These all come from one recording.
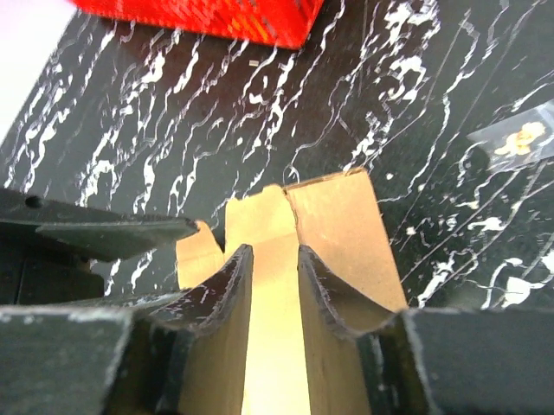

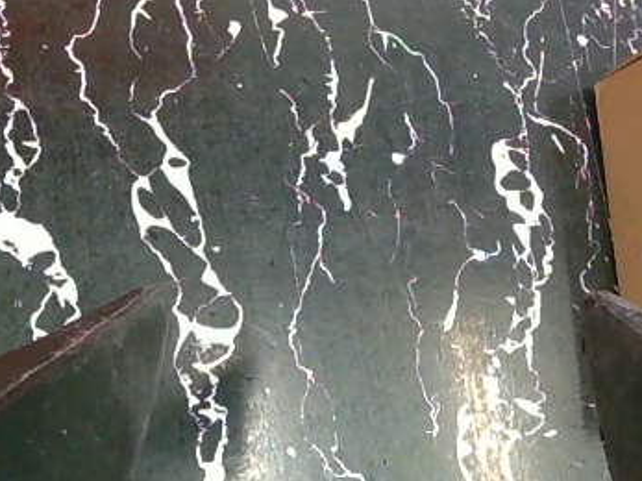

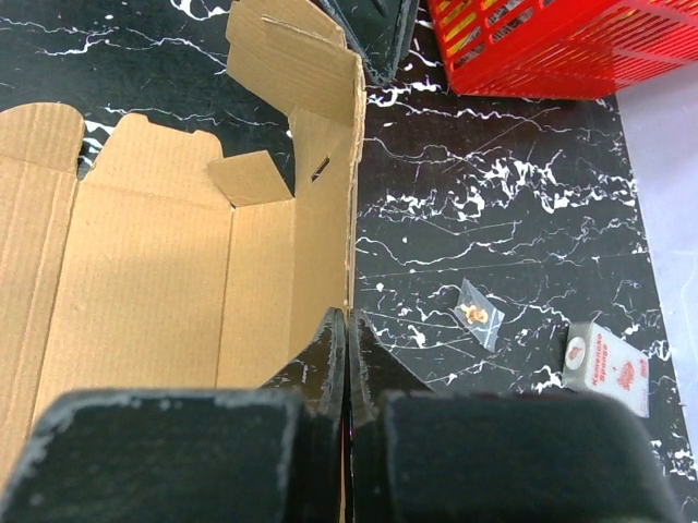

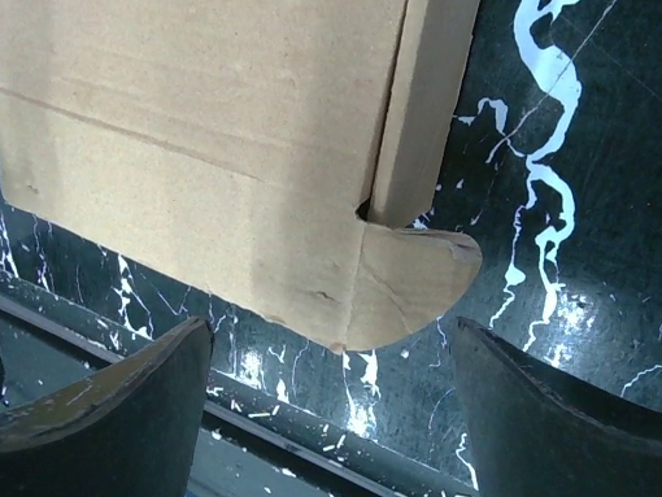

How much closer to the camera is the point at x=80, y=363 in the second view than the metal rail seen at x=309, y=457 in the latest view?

17.4 cm

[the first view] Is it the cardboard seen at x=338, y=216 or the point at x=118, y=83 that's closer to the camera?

the cardboard seen at x=338, y=216

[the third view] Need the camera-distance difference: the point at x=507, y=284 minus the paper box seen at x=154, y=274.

about 17.0 cm

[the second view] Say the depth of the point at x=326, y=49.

about 32.2 cm

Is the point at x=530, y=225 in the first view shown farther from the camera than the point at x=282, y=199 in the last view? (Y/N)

Y

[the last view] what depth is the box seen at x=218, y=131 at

about 16.1 cm

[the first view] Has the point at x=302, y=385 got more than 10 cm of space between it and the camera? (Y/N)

Y

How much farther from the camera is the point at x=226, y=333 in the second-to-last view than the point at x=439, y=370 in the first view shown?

22.7 cm

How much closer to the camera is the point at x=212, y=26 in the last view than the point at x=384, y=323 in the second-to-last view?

18.2 cm

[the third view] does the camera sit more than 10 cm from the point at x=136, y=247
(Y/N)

Y

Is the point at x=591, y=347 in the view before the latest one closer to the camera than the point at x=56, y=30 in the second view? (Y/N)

N

